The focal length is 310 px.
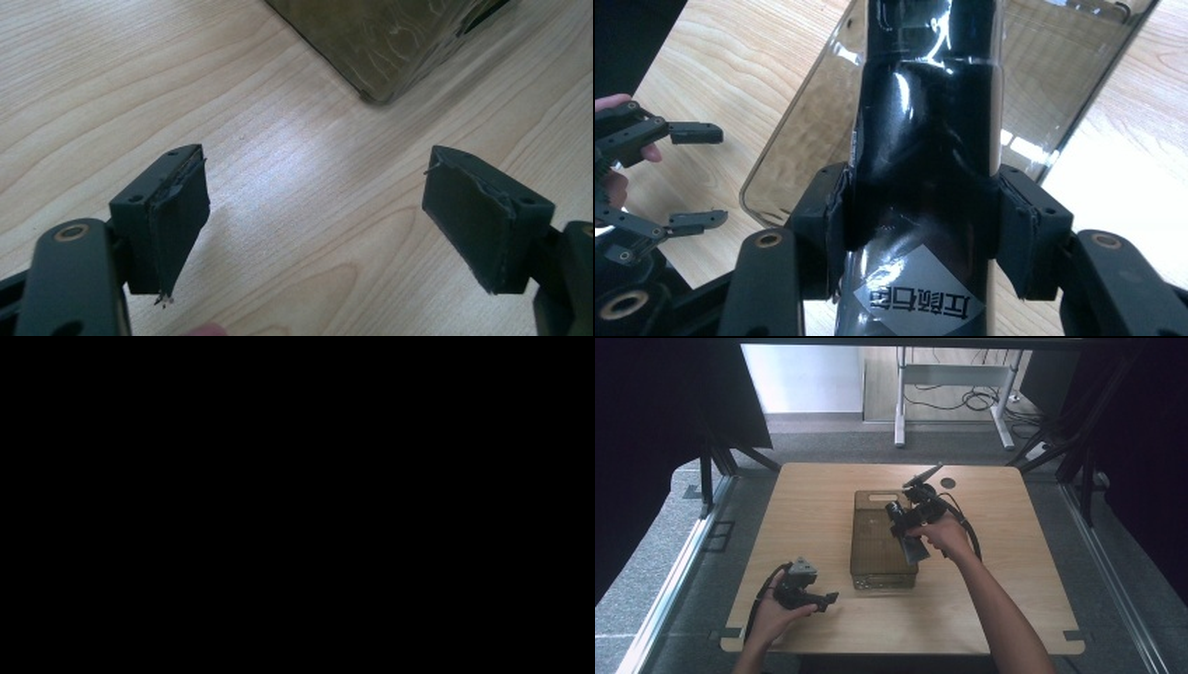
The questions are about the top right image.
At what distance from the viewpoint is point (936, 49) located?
0.076 m

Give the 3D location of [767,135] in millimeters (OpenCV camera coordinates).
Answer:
(-121, -32, 297)

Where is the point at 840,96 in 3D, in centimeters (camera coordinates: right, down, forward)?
(-4.0, -5.6, 24.0)

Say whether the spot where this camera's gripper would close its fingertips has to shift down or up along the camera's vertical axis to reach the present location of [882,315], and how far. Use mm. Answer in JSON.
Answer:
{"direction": "down", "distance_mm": 32}

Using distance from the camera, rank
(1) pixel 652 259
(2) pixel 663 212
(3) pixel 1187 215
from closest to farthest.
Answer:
(3) pixel 1187 215 < (2) pixel 663 212 < (1) pixel 652 259

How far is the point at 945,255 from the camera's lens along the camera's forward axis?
78mm

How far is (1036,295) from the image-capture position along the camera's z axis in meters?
0.074

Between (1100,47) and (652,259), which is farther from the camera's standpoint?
(652,259)

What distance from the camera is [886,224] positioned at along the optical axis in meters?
0.081

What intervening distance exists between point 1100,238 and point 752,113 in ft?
1.022

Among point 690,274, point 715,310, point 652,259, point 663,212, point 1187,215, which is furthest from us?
point 652,259

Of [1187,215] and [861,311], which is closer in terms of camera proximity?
[861,311]

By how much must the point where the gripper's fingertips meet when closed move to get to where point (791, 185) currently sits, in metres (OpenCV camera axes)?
(-0.089, 0.008, 0.134)

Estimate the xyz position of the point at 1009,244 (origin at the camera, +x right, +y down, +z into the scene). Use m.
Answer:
(0.032, 0.020, 0.081)

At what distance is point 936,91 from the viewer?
7.7 cm

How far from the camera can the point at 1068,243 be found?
71mm

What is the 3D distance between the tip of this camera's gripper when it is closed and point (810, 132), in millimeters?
143

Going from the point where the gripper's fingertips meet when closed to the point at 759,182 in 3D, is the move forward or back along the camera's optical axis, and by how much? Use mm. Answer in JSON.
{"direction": "forward", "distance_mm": 101}

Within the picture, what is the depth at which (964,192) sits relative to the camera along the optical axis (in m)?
0.079

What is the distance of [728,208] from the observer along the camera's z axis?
30.3cm

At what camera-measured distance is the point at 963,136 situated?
0.256 ft

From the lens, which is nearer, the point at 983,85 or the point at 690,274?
the point at 983,85

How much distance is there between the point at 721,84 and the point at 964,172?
32.9 centimetres

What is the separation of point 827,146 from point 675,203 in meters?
0.197

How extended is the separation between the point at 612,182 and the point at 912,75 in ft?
0.956

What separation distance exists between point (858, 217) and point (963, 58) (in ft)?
0.164
